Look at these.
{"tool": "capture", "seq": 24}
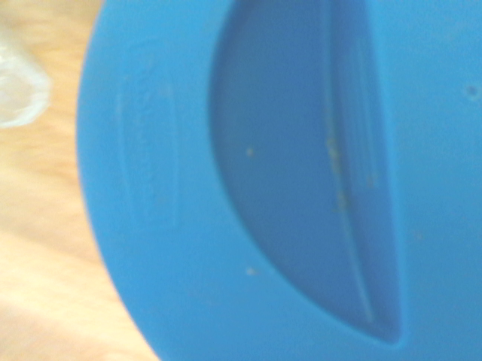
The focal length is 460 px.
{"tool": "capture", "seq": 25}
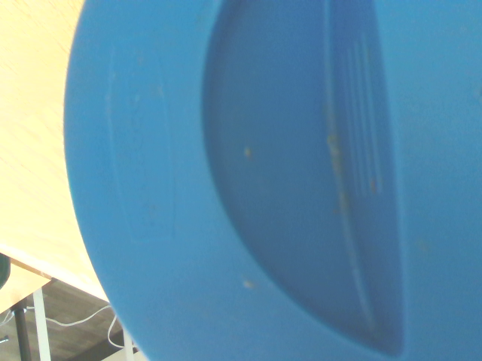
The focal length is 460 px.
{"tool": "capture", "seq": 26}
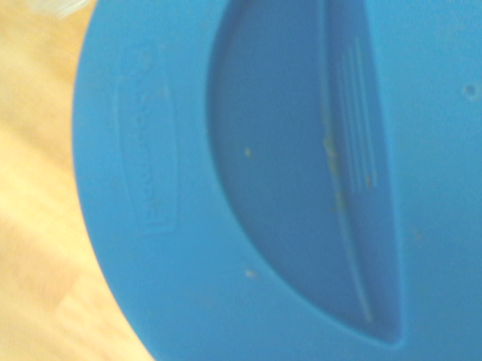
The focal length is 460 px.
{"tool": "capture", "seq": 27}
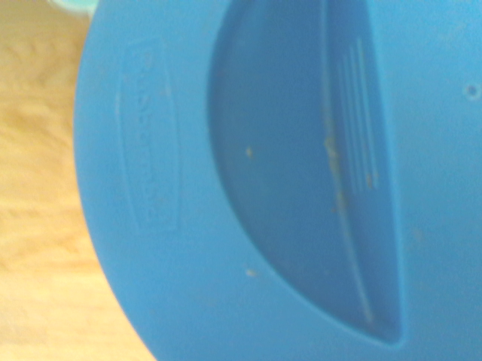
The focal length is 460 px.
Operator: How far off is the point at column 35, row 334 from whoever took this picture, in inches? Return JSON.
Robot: {"result_in": 13.2}
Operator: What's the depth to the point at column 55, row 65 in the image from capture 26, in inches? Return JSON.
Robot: {"result_in": 14.8}
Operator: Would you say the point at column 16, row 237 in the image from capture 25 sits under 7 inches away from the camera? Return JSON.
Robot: {"result": false}
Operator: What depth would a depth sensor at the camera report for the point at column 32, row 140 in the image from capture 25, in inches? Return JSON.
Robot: {"result_in": 14.2}
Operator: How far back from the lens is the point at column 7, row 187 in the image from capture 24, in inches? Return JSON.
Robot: {"result_in": 15.5}
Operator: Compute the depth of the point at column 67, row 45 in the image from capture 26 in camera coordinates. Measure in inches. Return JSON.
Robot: {"result_in": 14.8}
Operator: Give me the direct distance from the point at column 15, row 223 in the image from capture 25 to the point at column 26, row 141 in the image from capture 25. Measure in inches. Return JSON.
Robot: {"result_in": 4.1}
